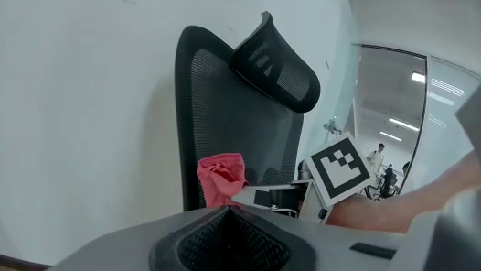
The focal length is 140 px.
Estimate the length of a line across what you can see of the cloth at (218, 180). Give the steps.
Real size: about 6.7 cm
Opposite edges: (201, 183), (244, 177)
Apparent size = sqrt((244 - 201)^2 + (183 - 177)^2) = 43 px
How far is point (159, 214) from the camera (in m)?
0.364
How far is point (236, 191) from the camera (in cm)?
19.1
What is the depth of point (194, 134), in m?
0.245
